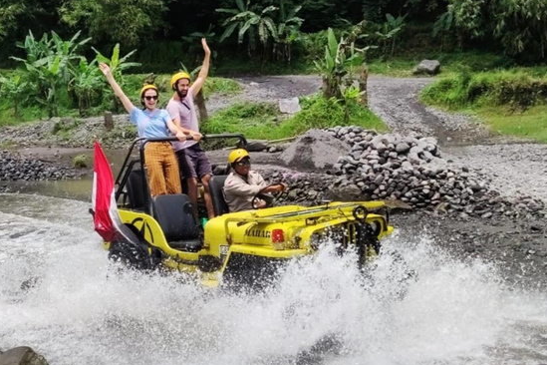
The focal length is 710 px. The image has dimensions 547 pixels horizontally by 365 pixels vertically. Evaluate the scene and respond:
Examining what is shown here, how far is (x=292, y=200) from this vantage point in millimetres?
12885

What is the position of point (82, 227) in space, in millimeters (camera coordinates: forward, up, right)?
(12061, -757, -3207)

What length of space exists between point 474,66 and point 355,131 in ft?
50.4

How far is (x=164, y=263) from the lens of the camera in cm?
707

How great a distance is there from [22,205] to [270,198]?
27.9ft

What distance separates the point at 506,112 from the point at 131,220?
55.7 ft

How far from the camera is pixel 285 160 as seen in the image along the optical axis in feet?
49.0

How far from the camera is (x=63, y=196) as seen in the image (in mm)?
15105

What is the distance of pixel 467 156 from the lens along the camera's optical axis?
16.4m

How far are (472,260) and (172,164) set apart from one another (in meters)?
3.94

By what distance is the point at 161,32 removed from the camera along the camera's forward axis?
35173 millimetres

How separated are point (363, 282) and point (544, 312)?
2208mm

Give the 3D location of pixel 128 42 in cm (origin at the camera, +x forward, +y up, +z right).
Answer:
(3065, 605, -628)

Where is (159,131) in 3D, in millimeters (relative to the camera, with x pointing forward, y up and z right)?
(8315, 600, -1325)

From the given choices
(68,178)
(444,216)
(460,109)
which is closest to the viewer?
(444,216)

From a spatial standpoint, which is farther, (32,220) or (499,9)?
(499,9)

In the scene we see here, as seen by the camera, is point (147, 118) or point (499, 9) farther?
point (499, 9)

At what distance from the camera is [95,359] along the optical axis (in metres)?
6.30

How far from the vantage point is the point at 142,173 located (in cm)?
770

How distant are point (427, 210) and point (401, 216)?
0.51 metres

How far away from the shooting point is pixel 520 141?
62.1 ft

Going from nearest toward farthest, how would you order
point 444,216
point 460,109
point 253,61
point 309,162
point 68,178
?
point 444,216, point 309,162, point 68,178, point 460,109, point 253,61

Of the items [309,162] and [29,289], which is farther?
[309,162]
